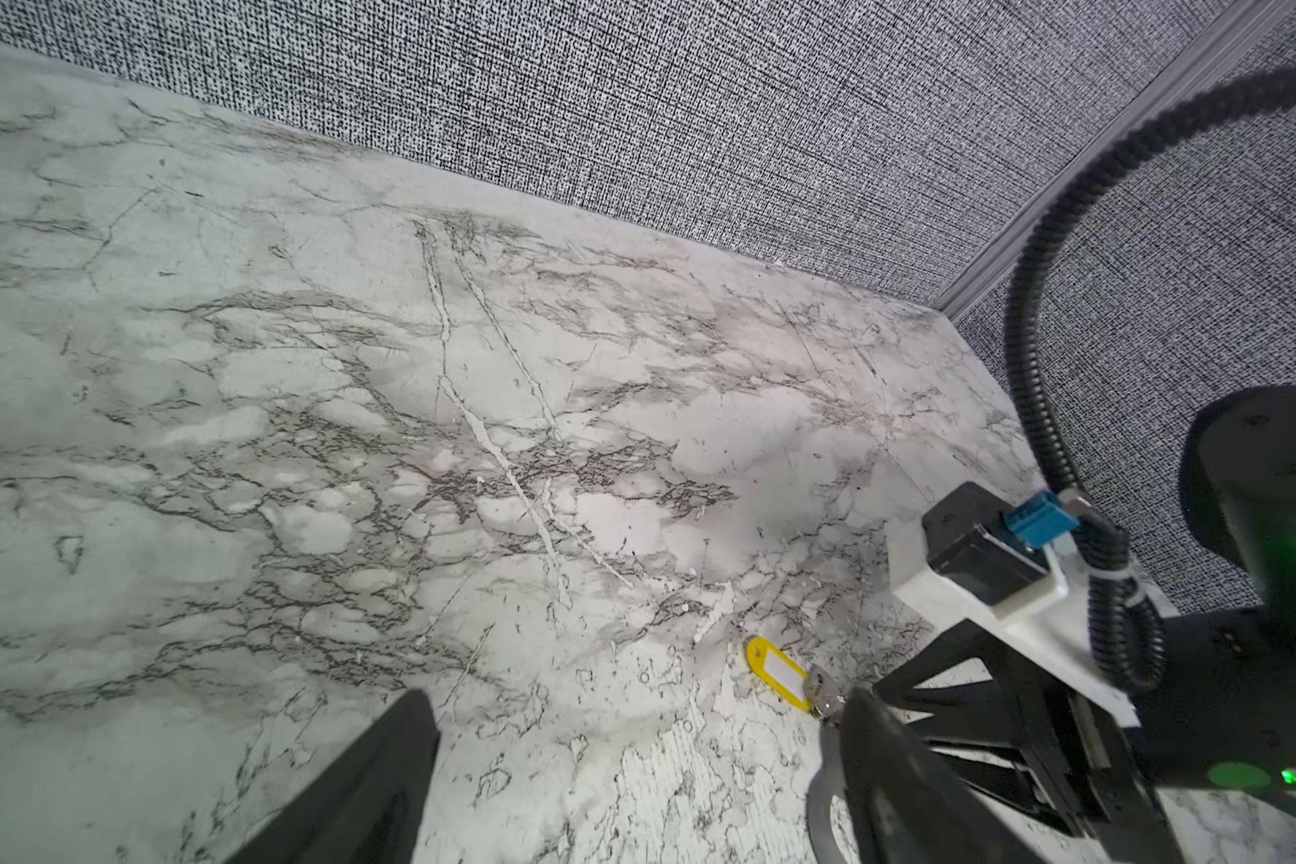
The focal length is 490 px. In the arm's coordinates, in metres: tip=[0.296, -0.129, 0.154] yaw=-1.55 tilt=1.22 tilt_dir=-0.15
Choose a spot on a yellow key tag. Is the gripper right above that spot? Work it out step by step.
Yellow key tag: at (770, 664)
Spot straight below the gripper: (481, 813)
Error right in the image ≈ 0.155 m
Error up in the image ≈ 0.071 m
Image right, in the arm's axes = (cos(yaw), sin(yaw)) = (cos(-1.55), sin(-1.55)) = (0.021, -1.000)
Image up, in the arm's axes = (-sin(yaw), cos(yaw)) = (1.000, 0.021)
Move = error right × image right + error up × image up = 0.155 × (0.021, -1.000) + 0.071 × (1.000, 0.021) = (0.074, -0.154) m
New position = tip + move = (0.296, -0.129) + (0.074, -0.154) = (0.370, -0.283) m
Distance to move = √(0.074² + (-0.154)²) = 0.171 m
Lined up (within 0.02 m)? 0.171 ≥ 0.02, so no
